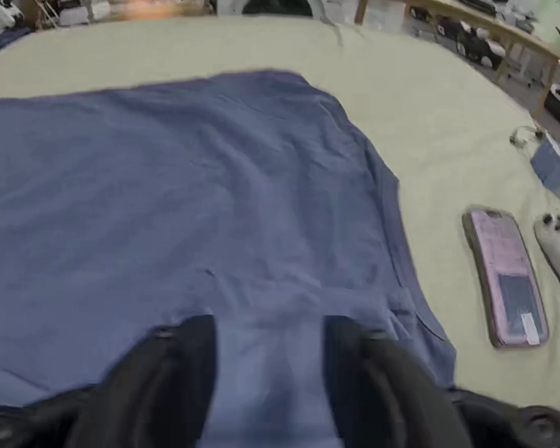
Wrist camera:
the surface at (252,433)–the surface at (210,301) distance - 10cm
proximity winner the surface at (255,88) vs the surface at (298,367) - the surface at (298,367)
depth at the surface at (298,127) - 34cm
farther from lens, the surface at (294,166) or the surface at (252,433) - the surface at (294,166)
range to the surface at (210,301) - 21cm
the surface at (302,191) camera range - 28cm
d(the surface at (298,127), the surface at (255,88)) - 10cm
